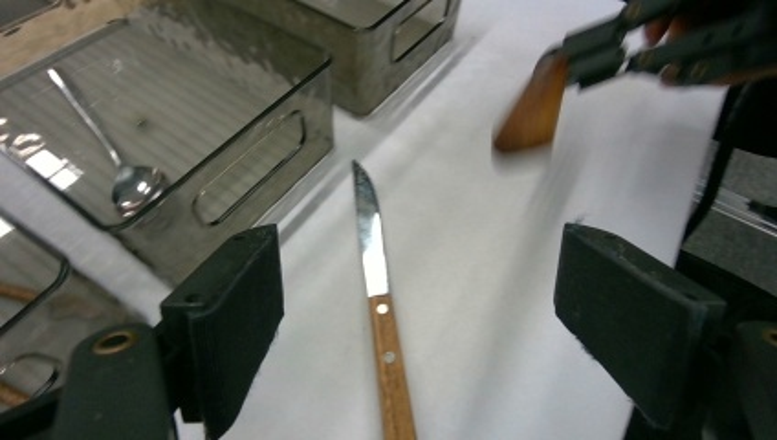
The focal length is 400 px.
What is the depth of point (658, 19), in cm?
21.0
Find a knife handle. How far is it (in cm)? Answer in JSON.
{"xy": [394, 395], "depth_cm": 19.9}
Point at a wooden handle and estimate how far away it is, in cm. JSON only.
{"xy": [525, 114], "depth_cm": 21.5}
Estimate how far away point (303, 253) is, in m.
0.25
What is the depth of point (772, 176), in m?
1.10
